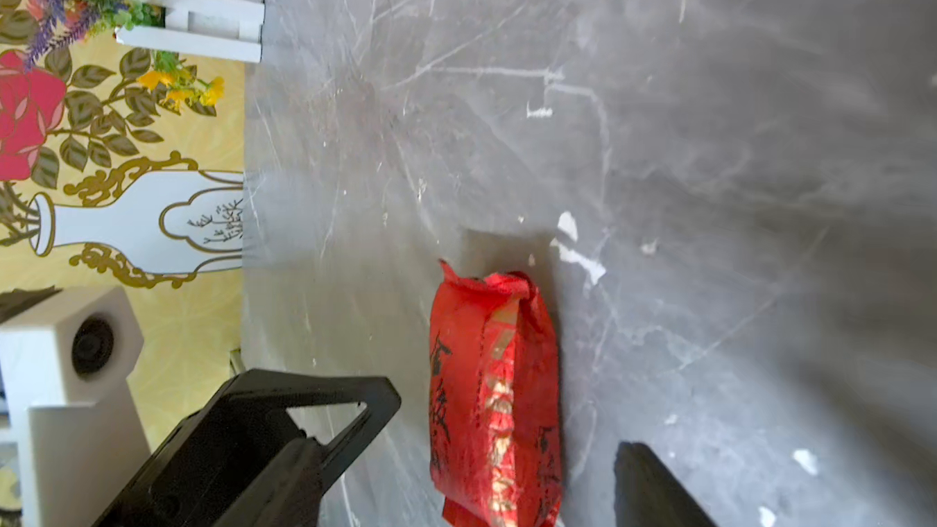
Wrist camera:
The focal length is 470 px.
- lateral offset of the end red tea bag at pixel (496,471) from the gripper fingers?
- Right 0.012 meters.
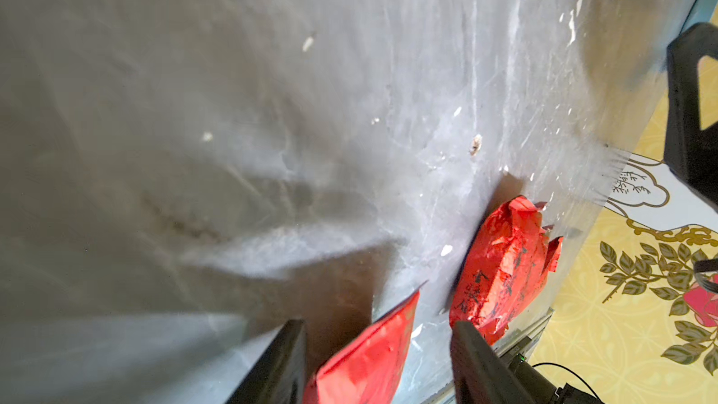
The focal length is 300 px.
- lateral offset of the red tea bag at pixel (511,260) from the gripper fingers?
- Right 0.083 meters.
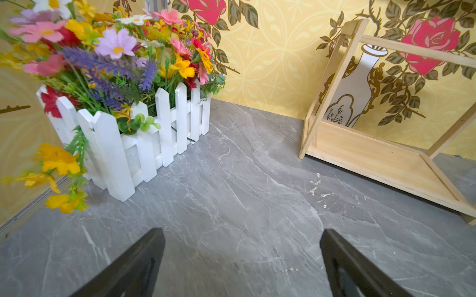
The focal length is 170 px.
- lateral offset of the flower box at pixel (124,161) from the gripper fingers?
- Left 0.132 meters.
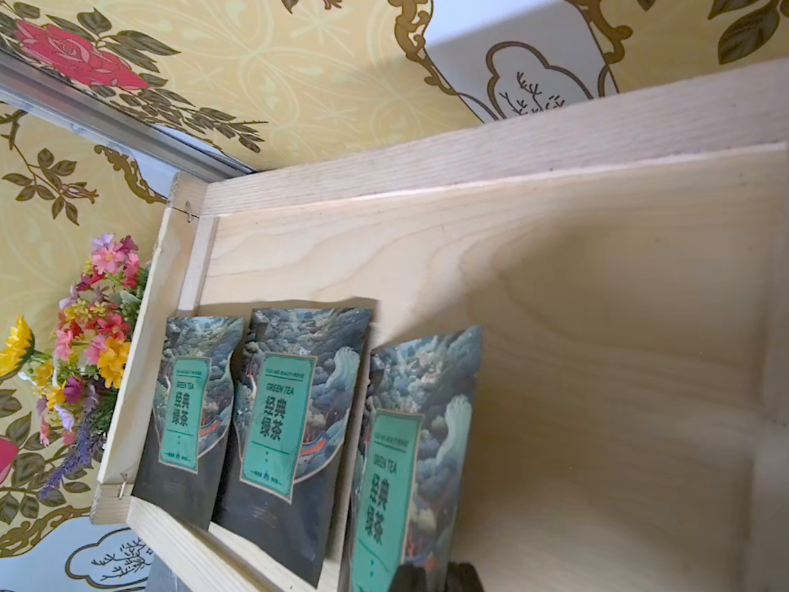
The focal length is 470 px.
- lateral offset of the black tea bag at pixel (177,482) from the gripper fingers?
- Left 0.122 meters.
